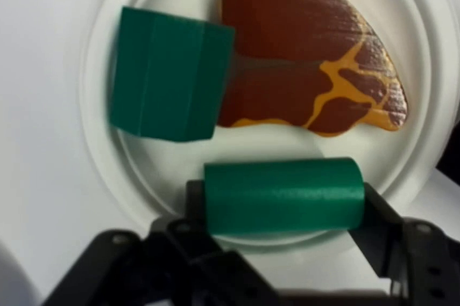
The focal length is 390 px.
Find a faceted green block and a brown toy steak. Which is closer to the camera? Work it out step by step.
Faceted green block: at (172, 47), depth ≈ 13.6 cm
Brown toy steak: at (316, 82), depth ≈ 16.0 cm
Comparison: 13.6 < 16.0
Closer to the camera: faceted green block
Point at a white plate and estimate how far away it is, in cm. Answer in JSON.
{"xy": [147, 167], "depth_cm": 16.9}
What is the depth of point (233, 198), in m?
0.157
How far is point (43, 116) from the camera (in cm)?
16.2
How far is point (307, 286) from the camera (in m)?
0.197
